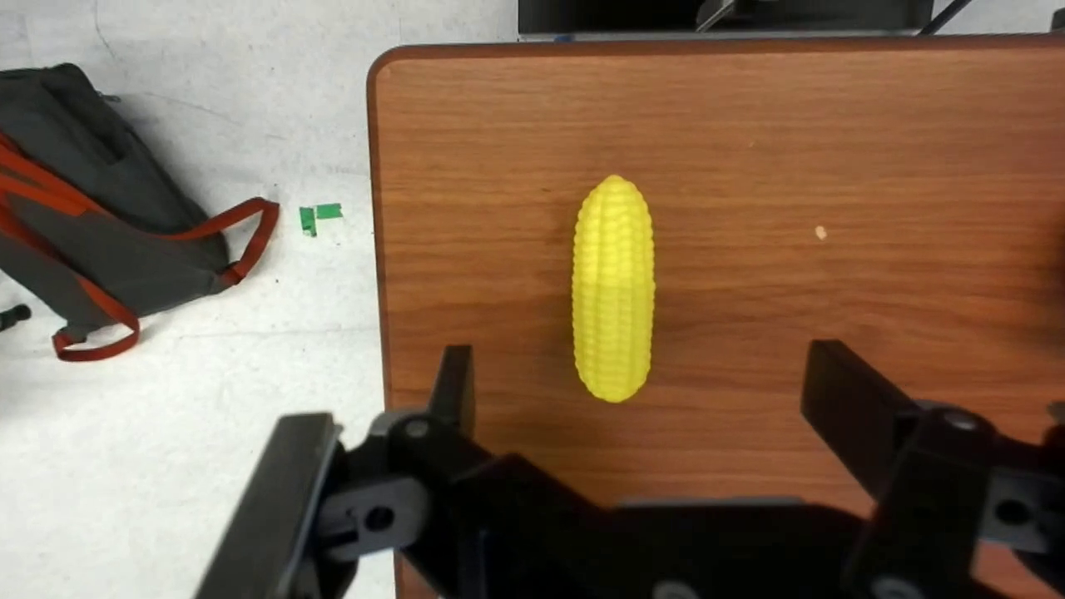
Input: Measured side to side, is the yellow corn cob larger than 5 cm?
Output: No.
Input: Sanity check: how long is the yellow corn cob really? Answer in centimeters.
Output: 8.9 cm.
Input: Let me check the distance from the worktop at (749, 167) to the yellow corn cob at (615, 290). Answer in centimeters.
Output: 8.7 cm.
